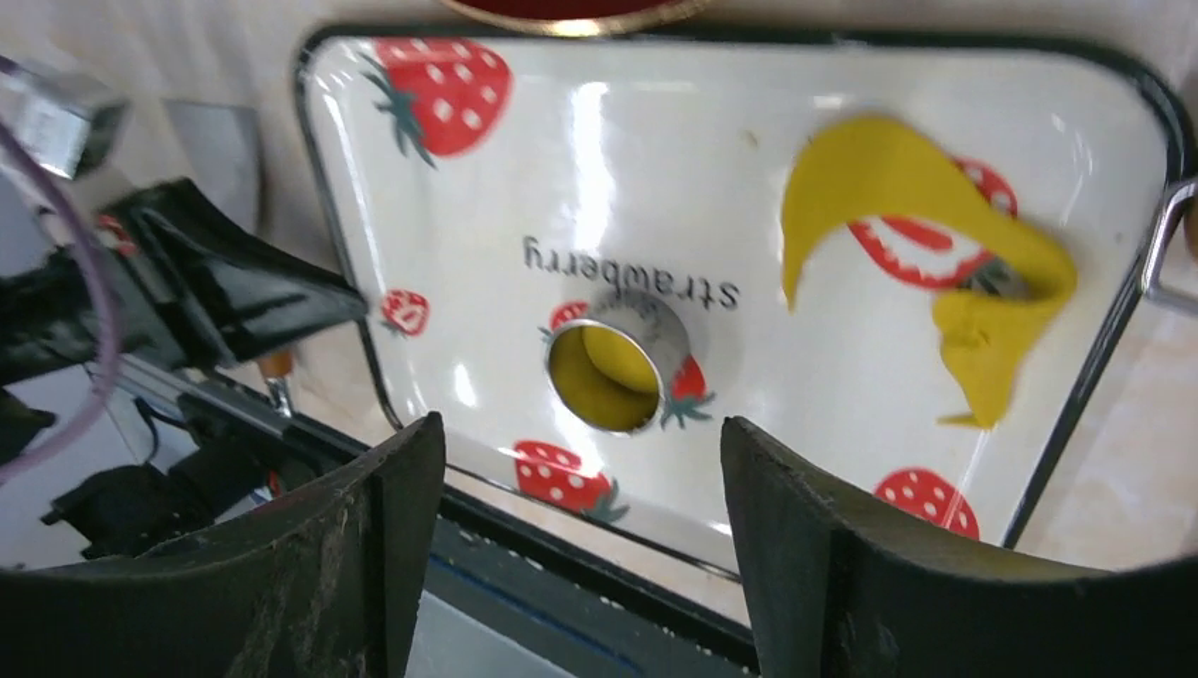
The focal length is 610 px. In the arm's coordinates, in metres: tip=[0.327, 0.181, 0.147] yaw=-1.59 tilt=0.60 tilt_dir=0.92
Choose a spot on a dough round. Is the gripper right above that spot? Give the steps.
Dough round: pixel (601, 382)
Where the gripper would land: (740, 253)
Gap right in the image ≈ -0.061 m
Gap up in the image ≈ -0.081 m
Image right, in the arm's axes = (cos(yaw), sin(yaw)) = (cos(-1.59), sin(-1.59)) = (-0.019, -1.000)
Image up, in the arm's axes = (-sin(yaw), cos(yaw)) = (1.000, -0.019)
Move = gap right · image right + gap up · image up = -0.061 · (-0.019, -1.000) + (-0.081) · (1.000, -0.019) = (-0.080, 0.063) m
New position = tip + move = (0.327, 0.181) + (-0.080, 0.063) = (0.247, 0.244) m
Distance to move = √((-0.080)² + 0.063²) = 0.102 m
Lined up (within 0.02 m)? 0.102 ≥ 0.02, so no
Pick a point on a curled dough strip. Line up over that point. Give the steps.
Curled dough strip: pixel (903, 212)
Where the gripper would land: (740, 253)
Gap right in the image ≈ 0.055 m
Gap up in the image ≈ 0.027 m
Image right, in the arm's axes = (cos(yaw), sin(yaw)) = (cos(-1.59), sin(-1.59)) = (-0.019, -1.000)
Image up, in the arm's axes = (-sin(yaw), cos(yaw)) = (1.000, -0.019)
Move = gap right · image right + gap up · image up = 0.055 · (-0.019, -1.000) + 0.027 · (1.000, -0.019) = (0.026, -0.056) m
New position = tip + move = (0.327, 0.181) + (0.026, -0.056) = (0.353, 0.125) m
Distance to move = √(0.026² + (-0.056)²) = 0.062 m
Lined up already (within 0.02 m)? 0.062 ≥ 0.02, so no
